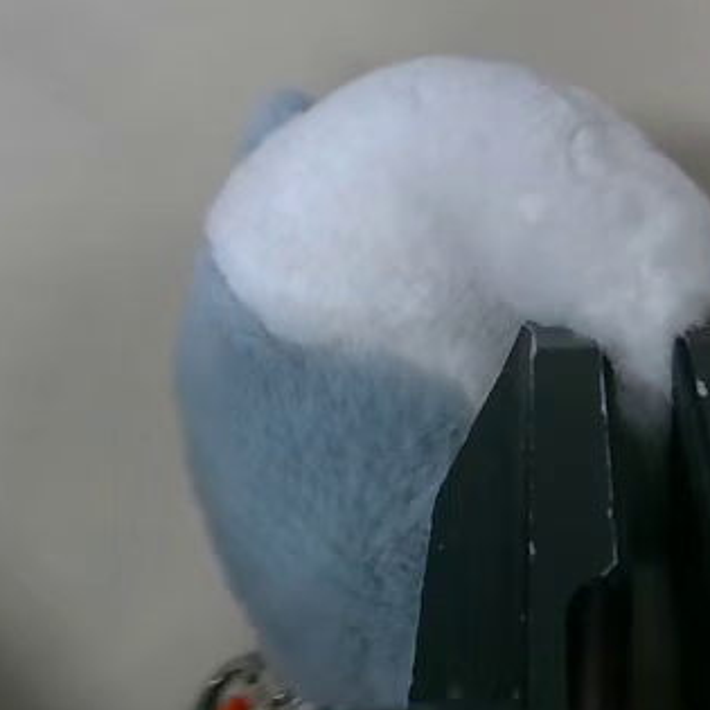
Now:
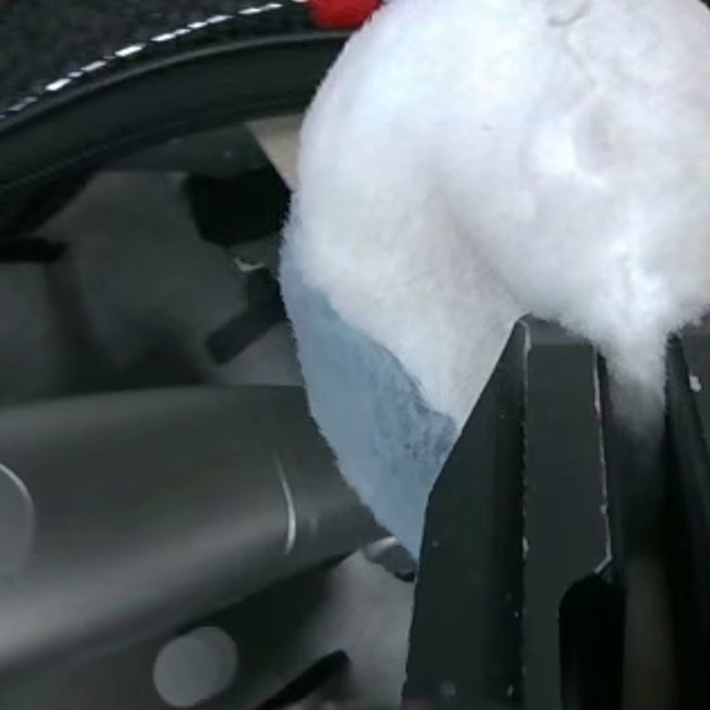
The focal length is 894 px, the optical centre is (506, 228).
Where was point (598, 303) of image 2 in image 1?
moved
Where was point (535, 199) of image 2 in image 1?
moved
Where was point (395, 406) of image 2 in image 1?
moved
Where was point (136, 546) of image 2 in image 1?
out of view
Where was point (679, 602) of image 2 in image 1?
on the gripper
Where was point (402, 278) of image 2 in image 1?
moved
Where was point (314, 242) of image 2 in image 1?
moved
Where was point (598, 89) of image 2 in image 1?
moved
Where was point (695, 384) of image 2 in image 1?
on the gripper
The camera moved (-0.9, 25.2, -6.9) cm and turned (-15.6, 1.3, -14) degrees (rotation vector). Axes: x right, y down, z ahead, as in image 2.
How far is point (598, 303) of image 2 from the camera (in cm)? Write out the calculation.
Match in image 1: it moved, so can't triangulate
Depth ≈ 8.3 cm
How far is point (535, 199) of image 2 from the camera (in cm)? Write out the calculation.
Match in image 1: it moved, so can't triangulate
Depth ≈ 8.8 cm
